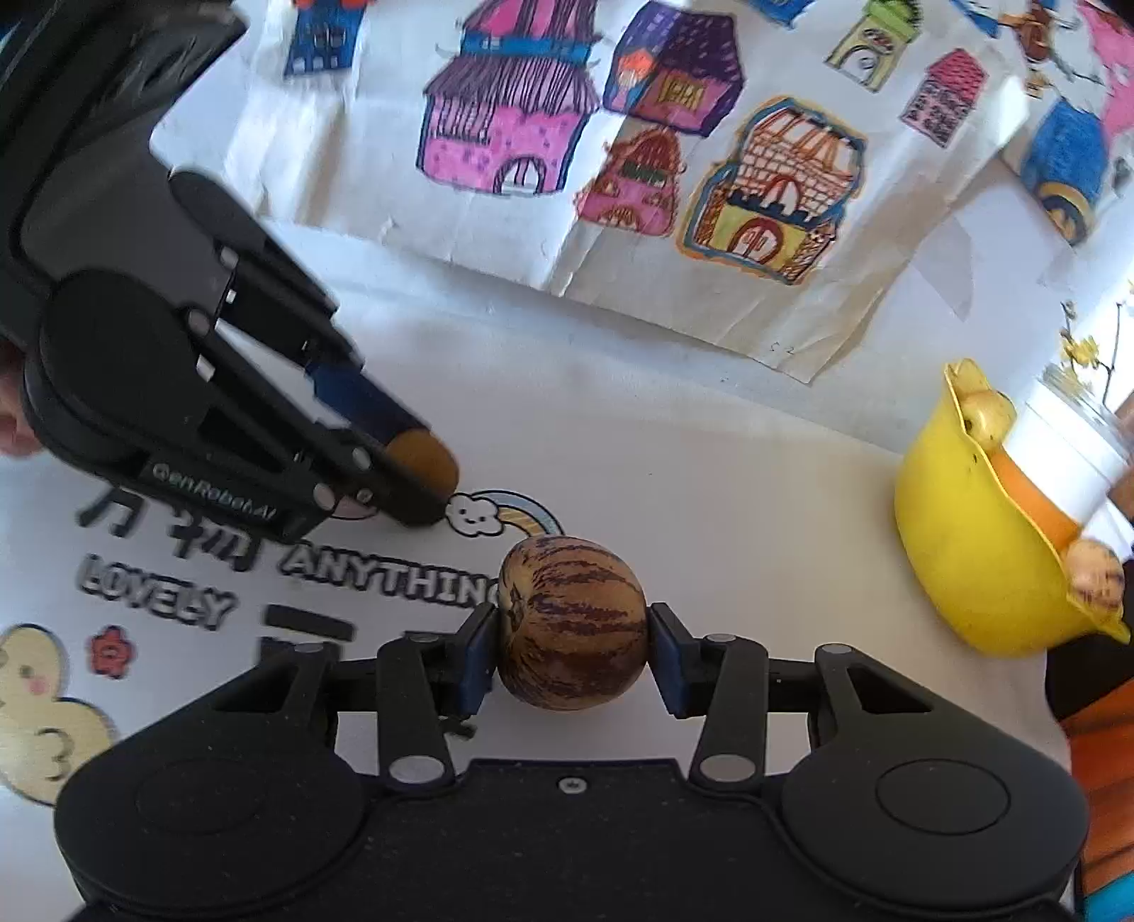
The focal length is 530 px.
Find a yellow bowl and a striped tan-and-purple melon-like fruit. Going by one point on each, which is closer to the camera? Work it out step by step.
Yellow bowl: pixel (990, 571), depth ≈ 21.1 cm
Striped tan-and-purple melon-like fruit: pixel (573, 635), depth ≈ 11.6 cm
Comparison: 11.6 < 21.1
Closer to the camera: striped tan-and-purple melon-like fruit
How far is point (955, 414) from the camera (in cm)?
23.3
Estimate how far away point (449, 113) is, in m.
0.19
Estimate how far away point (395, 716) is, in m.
0.07
